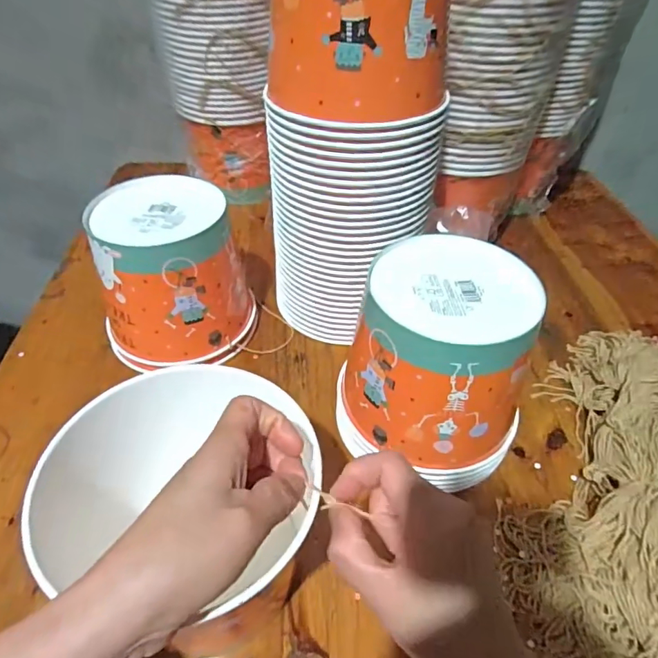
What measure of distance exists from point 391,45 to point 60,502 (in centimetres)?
36.9

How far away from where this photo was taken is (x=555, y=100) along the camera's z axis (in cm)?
62.2

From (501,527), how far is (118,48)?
793 millimetres

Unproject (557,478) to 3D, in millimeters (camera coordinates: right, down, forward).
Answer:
(205, 134, 435)

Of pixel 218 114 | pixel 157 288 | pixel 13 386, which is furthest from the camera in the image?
pixel 218 114

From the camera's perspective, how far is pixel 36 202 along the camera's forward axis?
865 millimetres

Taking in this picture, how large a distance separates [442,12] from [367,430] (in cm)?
33.1

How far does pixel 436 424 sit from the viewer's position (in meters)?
0.365

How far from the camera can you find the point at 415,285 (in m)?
0.377

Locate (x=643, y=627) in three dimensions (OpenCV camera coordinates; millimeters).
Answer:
(210, 199, 323)

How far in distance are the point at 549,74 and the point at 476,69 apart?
0.091 m

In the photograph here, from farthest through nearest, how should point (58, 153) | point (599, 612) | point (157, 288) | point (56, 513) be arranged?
point (58, 153) > point (157, 288) > point (599, 612) > point (56, 513)

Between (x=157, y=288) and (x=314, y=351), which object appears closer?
(x=157, y=288)

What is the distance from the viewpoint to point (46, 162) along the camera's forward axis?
2.719 feet

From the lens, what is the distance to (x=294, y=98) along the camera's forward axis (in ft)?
1.270

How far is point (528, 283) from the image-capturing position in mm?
368

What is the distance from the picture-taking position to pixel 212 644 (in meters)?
0.337

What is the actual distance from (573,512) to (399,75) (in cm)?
37.8

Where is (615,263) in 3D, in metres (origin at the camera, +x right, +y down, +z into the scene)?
(0.396, -0.090, 0.669)

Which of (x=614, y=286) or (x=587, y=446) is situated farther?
(x=614, y=286)

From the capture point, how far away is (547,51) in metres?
0.486

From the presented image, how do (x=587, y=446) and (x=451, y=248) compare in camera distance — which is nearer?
(x=451, y=248)

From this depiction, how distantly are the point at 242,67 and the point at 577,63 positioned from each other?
16.30 inches
